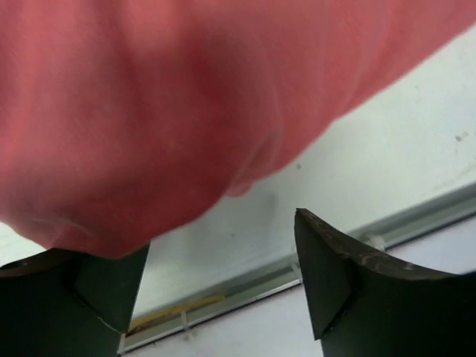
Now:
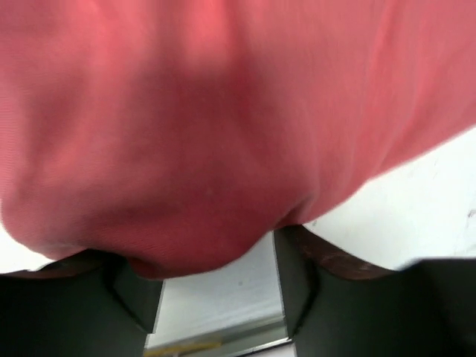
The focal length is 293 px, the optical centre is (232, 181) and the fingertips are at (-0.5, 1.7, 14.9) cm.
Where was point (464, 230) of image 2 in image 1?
[453, 157]
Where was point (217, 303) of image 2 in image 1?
[212, 258]
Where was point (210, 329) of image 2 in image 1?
[211, 283]
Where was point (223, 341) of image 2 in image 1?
[228, 294]
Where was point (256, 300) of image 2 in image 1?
[253, 250]
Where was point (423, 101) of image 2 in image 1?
[395, 18]
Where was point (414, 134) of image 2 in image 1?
[390, 56]
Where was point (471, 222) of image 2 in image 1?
[461, 146]
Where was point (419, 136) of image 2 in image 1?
[395, 57]
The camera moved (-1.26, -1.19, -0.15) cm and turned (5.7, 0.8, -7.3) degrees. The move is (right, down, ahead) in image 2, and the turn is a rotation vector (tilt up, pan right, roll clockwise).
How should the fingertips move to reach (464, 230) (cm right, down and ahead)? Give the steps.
Match in image 1: (453, 157)
Lens distortion: small
Without the rotation = (453, 157) rotated by (-5.7, -0.8, 7.3) degrees = (446, 214)
Parallax in x = 446 - 464 = -18 px
Pixels from centre = 446 - 232 = 214 px
Depth = (focal length * move right - pixels from centre * move ahead) / parallax = (293 * (-1.26) - 214 * (-0.15)) / (-18) = (-369.18 - (-32.1)) / (-18) = -337.08 / (-18) = 18.7 cm
Right of the camera ~ 15.0 cm
Down from the camera ~ 3.2 cm
Offset = (right, down, depth) - fingertips = (15.0, 3.2, 18.7) - (-0.5, 1.7, 14.9) = (15.5, 1.5, 3.8) cm
Between the fingers? no
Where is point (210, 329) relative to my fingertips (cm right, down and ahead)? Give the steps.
Match in image 1: (211, 283)
Lens distortion: small
Without the rotation = (211, 283) rotated by (-5.7, -0.8, 7.3) degrees = (191, 313)
Parallax in x = 191 - 210 = -19 px
Pixels from centre = 191 - 232 = -41 px
Depth = (focal length * move right - pixels from centre * move ahead) / parallax = (293 * (-1.26) - (-41) * (-0.15)) / (-19) = (-369.18 - 6.15) / (-19) = -375.33 / (-19) = 19.8 cm
Right of the camera = (x - centre x) * depth / focal length = (210 - 232) * 19.8 / 293 = -1.5 cm
Down from the camera = (y - centre y) * depth / focal length = (329 - 181) * 19.8 / 293 = 10.0 cm
Offset = (right, down, depth) - fingertips = (-1.5, 10.0, 19.8) - (-0.5, 1.7, 14.9) = (-1.0, 8.3, 4.9) cm
Between the fingers? no
